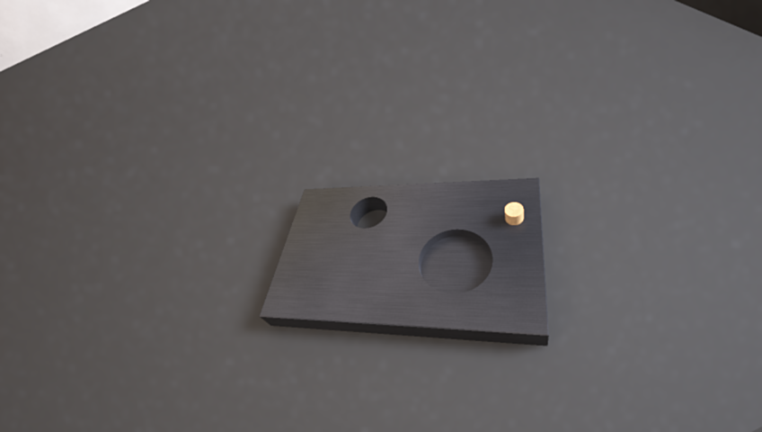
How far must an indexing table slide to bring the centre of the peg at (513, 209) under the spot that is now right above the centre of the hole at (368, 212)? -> 9.4 cm.
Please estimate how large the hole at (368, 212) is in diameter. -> 2.7 cm.
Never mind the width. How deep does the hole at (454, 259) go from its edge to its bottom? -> 0.7 cm.
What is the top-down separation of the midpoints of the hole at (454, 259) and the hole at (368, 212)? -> 7.1 cm.
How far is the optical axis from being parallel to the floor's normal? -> 40 degrees.
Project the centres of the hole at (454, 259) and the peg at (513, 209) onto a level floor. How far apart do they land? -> 4.4 cm.
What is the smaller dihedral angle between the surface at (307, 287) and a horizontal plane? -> 0 degrees.
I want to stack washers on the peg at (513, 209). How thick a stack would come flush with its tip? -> 0.9 cm.
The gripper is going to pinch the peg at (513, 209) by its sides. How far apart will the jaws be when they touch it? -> 1.0 cm.
